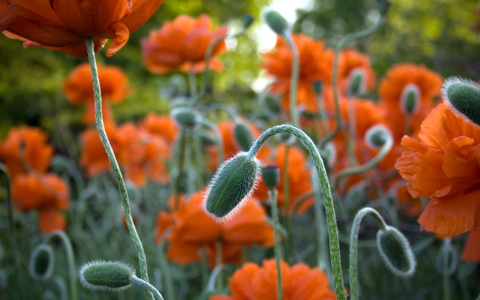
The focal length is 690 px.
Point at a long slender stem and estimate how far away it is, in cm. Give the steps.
Pixel: (116, 163)
Opposite edges: (87, 38), (150, 297)
Apparent span = √((150 − 87)² + (297 − 38)²) = 267 px
Actual span ≈ 13.6 cm
Distance from the camera = focal length × actual span / apparent span = 690 × 13.6 / 267 = 35.1 cm
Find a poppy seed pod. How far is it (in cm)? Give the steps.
Pixel: (231, 186)
Opposite edges: (211, 216), (253, 158)
Apparent span = √((253 − 211)² + (216 − 158)²) = 72 px
Actual span ≈ 3.7 cm
Distance from the camera = focal length × actual span / apparent span = 690 × 3.7 / 72 = 35.5 cm
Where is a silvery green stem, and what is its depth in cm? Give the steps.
Pixel: (336, 75)
Opposite edges: (320, 148), (379, 18)
Apparent span = √((379 − 320)² + (148 − 18)²) = 143 px
Actual span ≈ 12.9 cm
Distance from the camera = focal length × actual span / apparent span = 690 × 12.9 / 143 = 62.2 cm
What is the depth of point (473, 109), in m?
0.343
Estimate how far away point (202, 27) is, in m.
0.723
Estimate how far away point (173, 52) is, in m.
0.723
